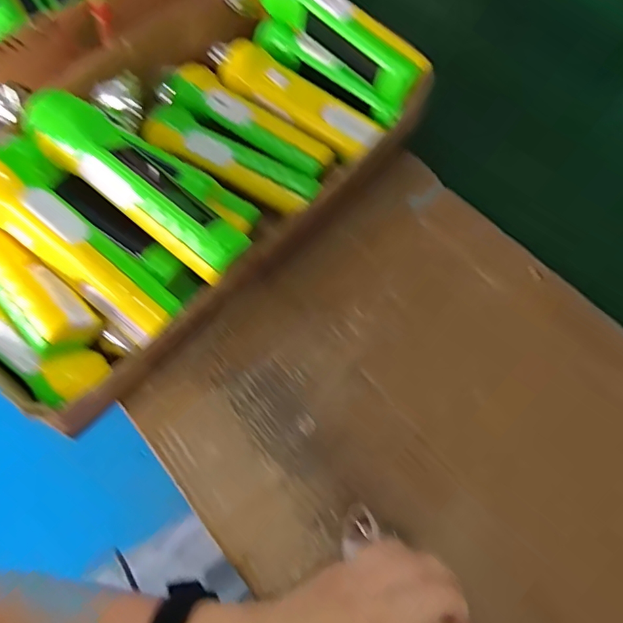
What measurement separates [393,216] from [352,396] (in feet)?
0.54

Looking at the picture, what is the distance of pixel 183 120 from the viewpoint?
17.10 inches

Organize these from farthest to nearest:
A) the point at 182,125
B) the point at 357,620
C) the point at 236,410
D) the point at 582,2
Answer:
the point at 582,2 > the point at 182,125 > the point at 236,410 > the point at 357,620

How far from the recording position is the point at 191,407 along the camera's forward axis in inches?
15.61

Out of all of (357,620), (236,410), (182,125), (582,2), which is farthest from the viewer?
(582,2)

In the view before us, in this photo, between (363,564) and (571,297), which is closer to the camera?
(363,564)

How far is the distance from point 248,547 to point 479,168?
0.90 meters

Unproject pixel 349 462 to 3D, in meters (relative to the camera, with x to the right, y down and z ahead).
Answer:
(0.026, 0.106, 0.381)

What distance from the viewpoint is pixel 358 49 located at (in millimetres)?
428

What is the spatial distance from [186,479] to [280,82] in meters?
0.34

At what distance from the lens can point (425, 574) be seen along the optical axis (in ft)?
1.01

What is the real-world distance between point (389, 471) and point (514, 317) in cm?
15.7

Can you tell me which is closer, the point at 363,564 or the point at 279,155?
the point at 363,564

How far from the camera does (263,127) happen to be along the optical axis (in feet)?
1.44

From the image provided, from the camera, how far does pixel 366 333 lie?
42.3 cm

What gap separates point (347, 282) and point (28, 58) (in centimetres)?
37.2

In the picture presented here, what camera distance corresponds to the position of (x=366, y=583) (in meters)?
0.30

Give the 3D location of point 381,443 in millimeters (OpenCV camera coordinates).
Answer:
(49, 95, 388)

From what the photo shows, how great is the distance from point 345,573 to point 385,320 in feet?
0.62

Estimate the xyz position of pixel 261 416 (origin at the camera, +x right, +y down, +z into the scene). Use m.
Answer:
(-0.039, 0.078, 0.390)

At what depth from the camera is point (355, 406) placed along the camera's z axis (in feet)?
1.31

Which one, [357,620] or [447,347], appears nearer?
[357,620]

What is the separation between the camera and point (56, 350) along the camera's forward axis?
0.33 meters
